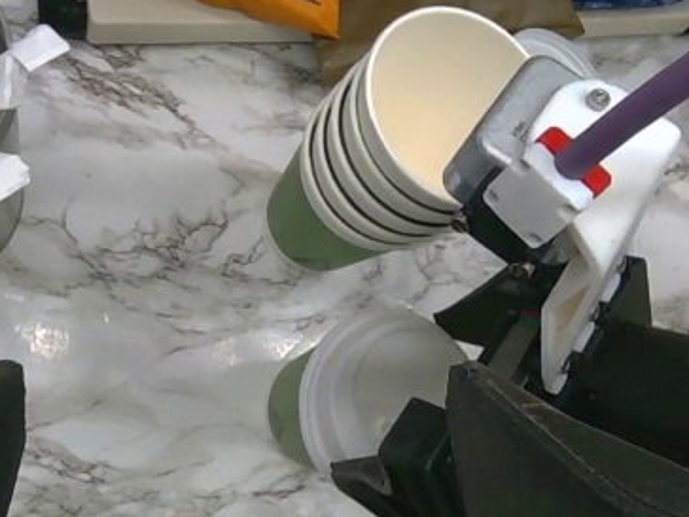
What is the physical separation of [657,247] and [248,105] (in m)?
0.322

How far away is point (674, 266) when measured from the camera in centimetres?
57.6

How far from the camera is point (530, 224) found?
0.173 metres

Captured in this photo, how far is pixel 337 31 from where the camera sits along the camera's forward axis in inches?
17.83

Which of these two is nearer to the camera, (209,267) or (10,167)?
(10,167)

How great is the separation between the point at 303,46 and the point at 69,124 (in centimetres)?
16.4

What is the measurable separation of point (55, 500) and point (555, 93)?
1.040 feet

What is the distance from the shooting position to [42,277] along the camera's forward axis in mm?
394

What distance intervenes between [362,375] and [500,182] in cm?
17.2

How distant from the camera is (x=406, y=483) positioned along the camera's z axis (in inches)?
8.11

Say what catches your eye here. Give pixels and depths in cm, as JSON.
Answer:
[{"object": "takeout coffee", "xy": [354, 392], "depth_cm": 32.4}]

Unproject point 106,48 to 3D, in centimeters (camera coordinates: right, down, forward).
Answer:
(-14.4, -12.7, 44.1)

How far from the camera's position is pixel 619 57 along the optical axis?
606mm

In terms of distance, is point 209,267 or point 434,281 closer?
point 209,267

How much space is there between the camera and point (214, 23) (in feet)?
1.458

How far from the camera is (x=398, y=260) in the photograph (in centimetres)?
48.5

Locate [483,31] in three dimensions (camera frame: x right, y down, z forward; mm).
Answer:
(59, -97, 328)
